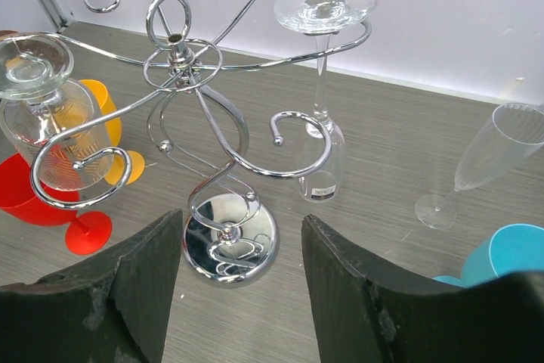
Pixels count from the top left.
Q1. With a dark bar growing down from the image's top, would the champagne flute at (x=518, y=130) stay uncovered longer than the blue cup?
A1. no

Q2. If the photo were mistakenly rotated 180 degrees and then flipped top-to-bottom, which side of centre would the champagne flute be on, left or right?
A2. left

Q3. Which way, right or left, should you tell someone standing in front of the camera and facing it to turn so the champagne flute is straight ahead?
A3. left

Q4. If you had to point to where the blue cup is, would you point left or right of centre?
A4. right

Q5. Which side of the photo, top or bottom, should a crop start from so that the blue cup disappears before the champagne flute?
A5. bottom

